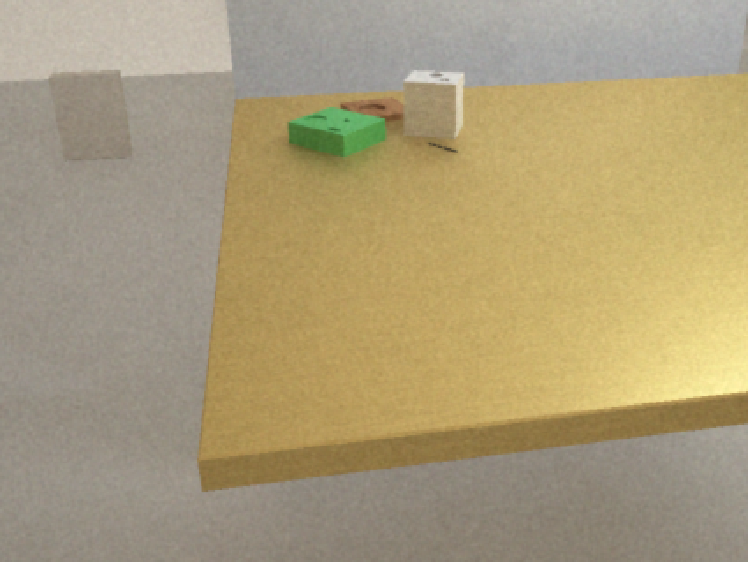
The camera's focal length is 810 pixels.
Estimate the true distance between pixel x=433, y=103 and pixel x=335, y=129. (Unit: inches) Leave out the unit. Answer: 6
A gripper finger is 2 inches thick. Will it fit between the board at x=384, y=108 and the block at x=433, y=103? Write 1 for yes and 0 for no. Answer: 0
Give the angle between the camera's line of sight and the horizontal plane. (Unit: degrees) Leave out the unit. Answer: 28
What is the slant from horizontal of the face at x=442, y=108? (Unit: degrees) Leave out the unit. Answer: 90
